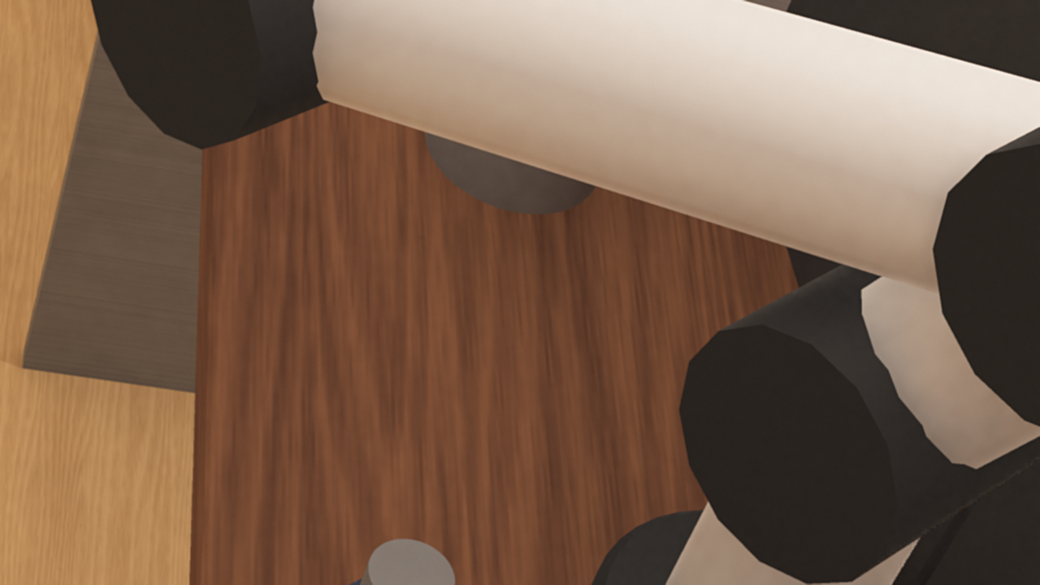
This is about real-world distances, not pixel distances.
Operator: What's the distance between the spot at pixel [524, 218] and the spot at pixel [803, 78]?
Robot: 37.4 cm
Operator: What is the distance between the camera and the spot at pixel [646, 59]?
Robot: 90.3 cm
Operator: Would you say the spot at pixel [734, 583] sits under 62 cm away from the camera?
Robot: no
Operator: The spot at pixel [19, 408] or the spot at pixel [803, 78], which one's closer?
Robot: the spot at pixel [803, 78]
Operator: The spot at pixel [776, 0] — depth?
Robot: 180.5 cm
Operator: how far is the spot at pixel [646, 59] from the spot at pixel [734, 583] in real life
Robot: 21.2 cm
